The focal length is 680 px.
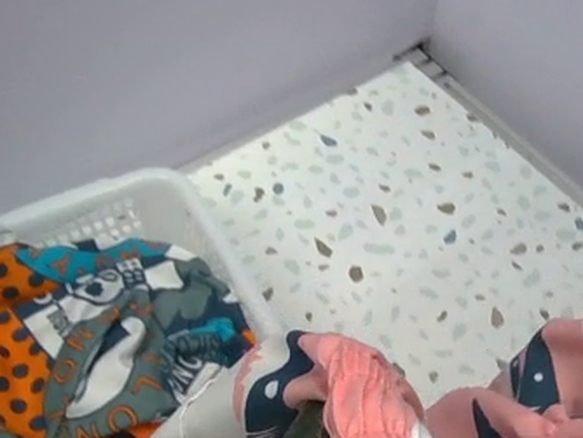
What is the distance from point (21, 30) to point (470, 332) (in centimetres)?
45.8

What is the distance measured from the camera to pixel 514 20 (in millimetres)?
775

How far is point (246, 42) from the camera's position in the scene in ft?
2.38

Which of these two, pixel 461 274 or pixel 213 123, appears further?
pixel 213 123

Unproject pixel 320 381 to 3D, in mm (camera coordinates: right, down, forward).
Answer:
(6, 31, 130)

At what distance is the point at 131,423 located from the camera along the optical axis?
0.47 metres

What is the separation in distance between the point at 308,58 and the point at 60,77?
0.28m

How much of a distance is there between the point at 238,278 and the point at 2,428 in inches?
7.80

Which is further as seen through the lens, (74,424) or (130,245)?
(130,245)

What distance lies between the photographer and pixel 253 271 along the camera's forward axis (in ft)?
2.25

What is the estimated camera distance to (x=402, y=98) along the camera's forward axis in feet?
2.74

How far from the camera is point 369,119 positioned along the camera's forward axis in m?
0.81

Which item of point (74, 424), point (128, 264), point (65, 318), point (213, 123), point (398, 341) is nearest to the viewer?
point (74, 424)

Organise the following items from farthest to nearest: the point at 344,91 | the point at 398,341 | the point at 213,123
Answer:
the point at 344,91
the point at 213,123
the point at 398,341

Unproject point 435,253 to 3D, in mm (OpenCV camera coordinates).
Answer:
(148, 36, 691)

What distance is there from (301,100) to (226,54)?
13.3 centimetres

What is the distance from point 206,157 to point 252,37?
140mm

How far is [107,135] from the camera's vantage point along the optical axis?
692 mm

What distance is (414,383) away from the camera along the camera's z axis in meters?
0.60

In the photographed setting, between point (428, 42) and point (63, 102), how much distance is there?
0.49 m

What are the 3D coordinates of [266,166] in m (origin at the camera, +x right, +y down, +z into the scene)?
(-0.026, -0.056, 0.771)

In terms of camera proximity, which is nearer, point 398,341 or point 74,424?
point 74,424

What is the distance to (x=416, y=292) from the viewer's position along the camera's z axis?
0.67 metres
